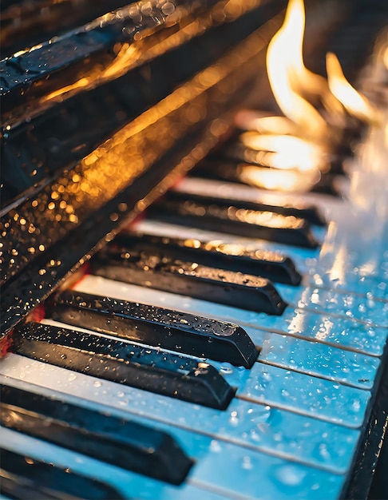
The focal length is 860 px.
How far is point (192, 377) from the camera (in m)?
0.313
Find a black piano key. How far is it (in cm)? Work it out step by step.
Pixel: (125, 363)
Endpoints: (13, 334), (234, 391)
Apparent size = sqrt((234 - 13)^2 + (391 - 334)^2) = 228 px
Physical size ≈ 8.5 cm
Depth = focal length * physical size / apparent size = 860 * 8.5 / 228 = 32.1 cm
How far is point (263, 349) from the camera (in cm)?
33.7
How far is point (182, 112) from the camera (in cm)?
46.5
